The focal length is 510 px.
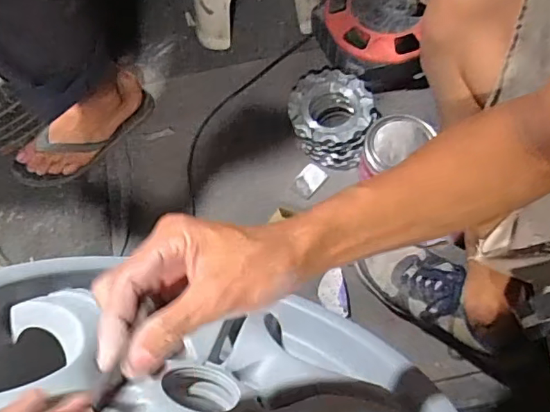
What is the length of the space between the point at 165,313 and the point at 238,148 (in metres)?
0.62

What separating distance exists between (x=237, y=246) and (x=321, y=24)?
682mm

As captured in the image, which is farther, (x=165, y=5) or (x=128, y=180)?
(x=165, y=5)

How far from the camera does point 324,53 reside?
2.969 ft

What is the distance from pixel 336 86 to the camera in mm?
842

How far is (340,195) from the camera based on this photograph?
36.3 cm

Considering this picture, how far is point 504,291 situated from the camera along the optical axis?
0.60 m

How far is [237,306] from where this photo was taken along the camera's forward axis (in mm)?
300

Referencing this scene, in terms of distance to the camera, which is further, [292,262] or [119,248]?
[119,248]

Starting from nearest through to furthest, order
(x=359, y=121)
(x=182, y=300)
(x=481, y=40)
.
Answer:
(x=182, y=300)
(x=481, y=40)
(x=359, y=121)

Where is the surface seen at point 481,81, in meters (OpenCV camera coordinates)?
(0.193, -0.117, 0.479)

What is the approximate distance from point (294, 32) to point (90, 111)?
385 millimetres

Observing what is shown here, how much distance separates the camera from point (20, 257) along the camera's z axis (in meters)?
0.80

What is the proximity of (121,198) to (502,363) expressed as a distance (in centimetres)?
62.0

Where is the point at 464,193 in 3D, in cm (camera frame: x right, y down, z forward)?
(14.1, -1.0, 38.0)

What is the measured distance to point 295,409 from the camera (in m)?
0.44

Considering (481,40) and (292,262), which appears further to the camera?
(481,40)

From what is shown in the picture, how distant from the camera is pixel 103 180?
0.85 meters

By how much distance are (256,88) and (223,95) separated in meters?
0.06

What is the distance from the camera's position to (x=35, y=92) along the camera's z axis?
25.05 inches

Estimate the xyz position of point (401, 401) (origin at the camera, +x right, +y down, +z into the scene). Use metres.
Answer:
(0.120, 0.186, 0.485)

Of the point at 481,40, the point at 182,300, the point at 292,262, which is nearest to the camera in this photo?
the point at 182,300

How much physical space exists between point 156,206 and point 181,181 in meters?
0.06
